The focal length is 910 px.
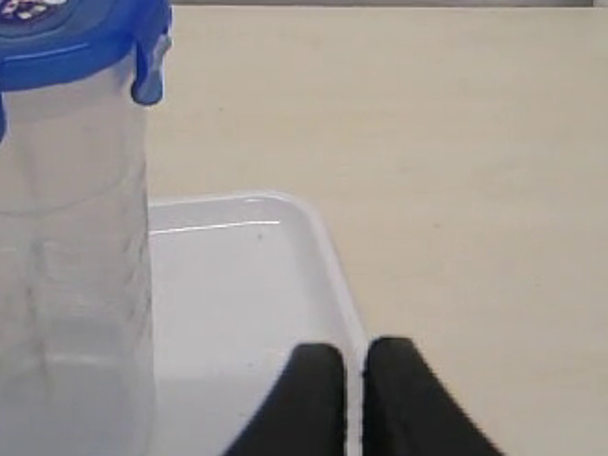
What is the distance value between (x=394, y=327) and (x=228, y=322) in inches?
2.92

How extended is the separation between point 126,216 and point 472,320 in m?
0.199

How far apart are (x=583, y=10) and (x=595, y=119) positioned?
184 millimetres

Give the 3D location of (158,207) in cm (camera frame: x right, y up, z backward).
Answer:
(-7.4, 1.0, -46.3)

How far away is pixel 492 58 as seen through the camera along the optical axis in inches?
25.12

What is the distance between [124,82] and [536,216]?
0.299 metres

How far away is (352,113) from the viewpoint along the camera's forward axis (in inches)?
22.33

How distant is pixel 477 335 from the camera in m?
0.405

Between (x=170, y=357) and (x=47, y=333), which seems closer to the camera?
(x=47, y=333)

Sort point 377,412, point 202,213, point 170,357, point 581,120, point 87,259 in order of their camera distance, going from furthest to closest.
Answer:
point 581,120
point 202,213
point 170,357
point 87,259
point 377,412

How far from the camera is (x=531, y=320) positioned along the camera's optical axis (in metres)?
0.414

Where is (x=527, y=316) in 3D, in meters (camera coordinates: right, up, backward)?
(0.102, -0.040, -0.416)

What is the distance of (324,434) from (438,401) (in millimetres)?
14

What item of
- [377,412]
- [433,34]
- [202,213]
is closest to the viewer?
[377,412]

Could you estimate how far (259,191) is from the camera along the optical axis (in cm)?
49.4

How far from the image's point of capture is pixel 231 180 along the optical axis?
0.502m

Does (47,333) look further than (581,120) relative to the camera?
No

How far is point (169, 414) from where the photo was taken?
1.192 ft

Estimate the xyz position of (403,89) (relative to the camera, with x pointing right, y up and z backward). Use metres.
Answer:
(0.066, 0.091, -0.595)

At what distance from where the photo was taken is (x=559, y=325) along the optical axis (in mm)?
412

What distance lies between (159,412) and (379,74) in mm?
322

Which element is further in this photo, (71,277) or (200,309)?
(200,309)

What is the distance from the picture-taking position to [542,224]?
47.6cm
